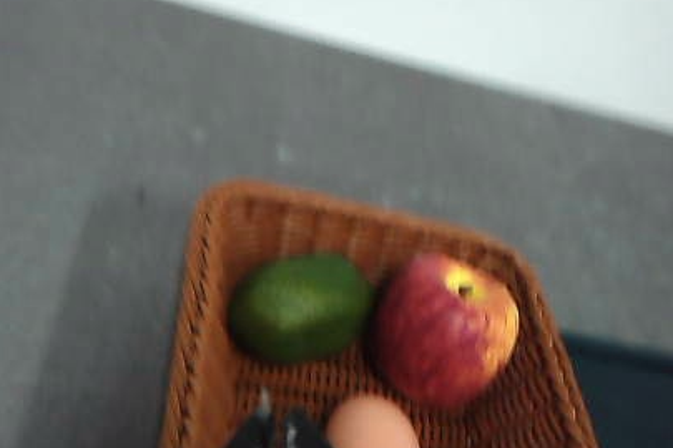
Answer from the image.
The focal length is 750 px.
the apple width, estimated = 6.7 centimeters
the green fruit actual length = 7.5 centimeters
the green fruit aperture needed = 5.1 centimeters
the apple @ (446, 321) distance from the egg @ (371, 435) = 6.7 centimeters
depth to the apple = 36.1 centimeters
